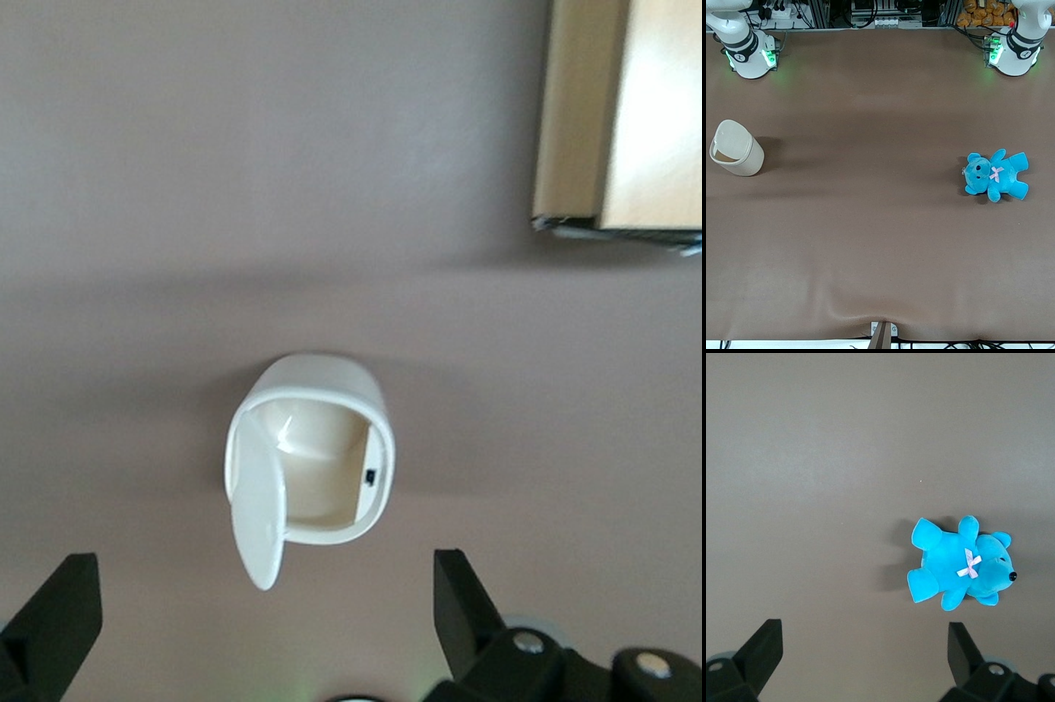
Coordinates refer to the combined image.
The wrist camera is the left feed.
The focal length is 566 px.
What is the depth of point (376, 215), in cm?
51.2
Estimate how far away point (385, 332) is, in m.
0.541
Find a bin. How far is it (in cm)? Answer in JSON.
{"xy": [313, 466], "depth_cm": 50.9}
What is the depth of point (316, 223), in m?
0.518
